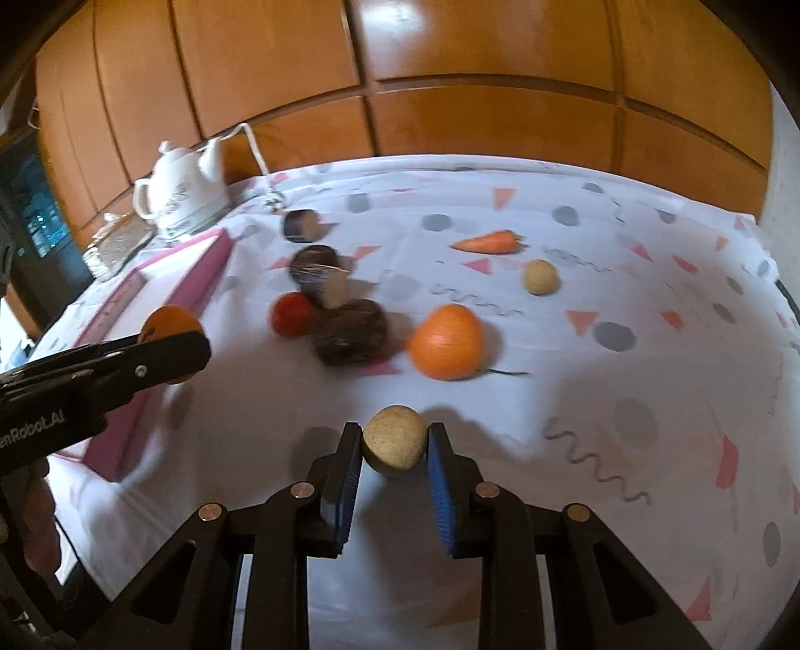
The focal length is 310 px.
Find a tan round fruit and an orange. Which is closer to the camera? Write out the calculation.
Tan round fruit: at (395, 436), depth ≈ 10.9 cm
Orange: at (445, 348), depth ≈ 14.6 cm
Depths: 10.9 < 14.6
Answer: tan round fruit
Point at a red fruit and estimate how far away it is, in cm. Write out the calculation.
Position in the image: (293, 310)
Edges: (292, 292), (292, 337)
Size in the image = 337 - 292 = 45 px
Actual size ≈ 3.0 cm
Distance from the camera = focal length · actual size / size in the image = 310 · 3.0 / 45 = 20.7 cm
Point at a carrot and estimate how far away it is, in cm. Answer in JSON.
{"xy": [498, 242], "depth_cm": 23.9}
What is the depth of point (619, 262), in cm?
22.0
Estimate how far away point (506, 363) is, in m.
0.163
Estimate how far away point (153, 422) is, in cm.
15.8
